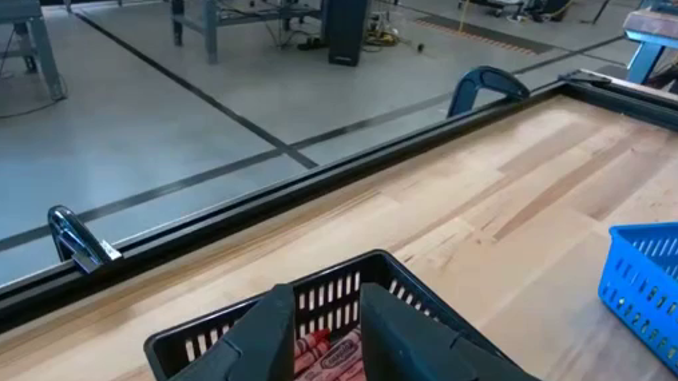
Query: how far the blue basket at (663, 253) from gripper fingers
Result: 33.7 cm
Query: my fingertips and the black clamp at (80, 247), less than 45 cm apart?
Result: yes
